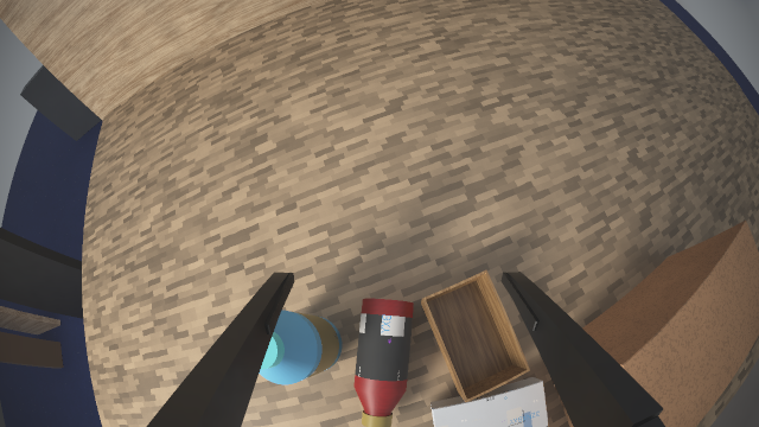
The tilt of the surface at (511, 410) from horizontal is 0 deg.
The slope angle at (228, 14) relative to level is 90 deg.
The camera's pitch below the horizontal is 68 deg.
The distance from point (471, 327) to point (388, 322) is 3.9 inches.
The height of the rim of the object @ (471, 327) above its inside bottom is 1.8 inches.
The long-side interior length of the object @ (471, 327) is 4.1 inches.
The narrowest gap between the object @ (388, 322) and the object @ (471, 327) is 0.3 inches.
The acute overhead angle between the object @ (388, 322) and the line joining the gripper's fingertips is 85 deg.
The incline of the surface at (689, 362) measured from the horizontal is 0 deg.
